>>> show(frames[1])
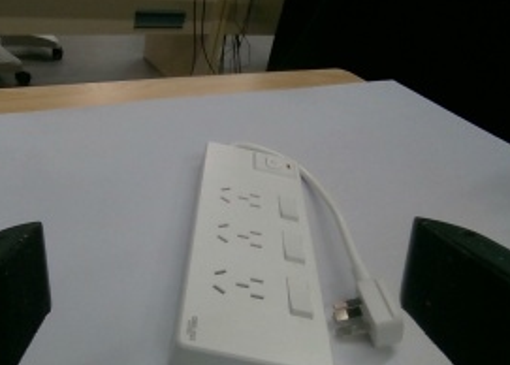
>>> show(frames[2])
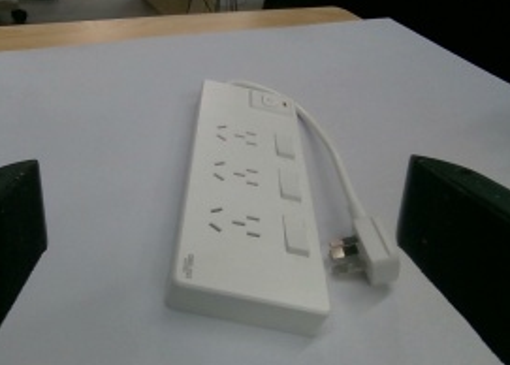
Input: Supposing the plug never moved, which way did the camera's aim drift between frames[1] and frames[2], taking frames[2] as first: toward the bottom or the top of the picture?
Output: the top
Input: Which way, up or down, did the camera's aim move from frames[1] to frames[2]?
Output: down
